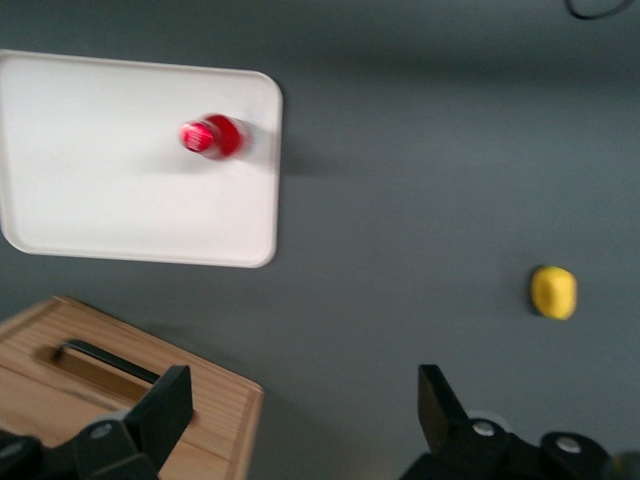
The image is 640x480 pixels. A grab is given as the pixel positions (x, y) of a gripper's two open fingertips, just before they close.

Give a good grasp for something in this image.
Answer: [[524, 294], [575, 287]]

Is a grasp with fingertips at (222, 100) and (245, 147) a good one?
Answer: No

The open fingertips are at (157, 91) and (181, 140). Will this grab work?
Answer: No

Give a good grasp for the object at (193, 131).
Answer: [[175, 121], [239, 154]]

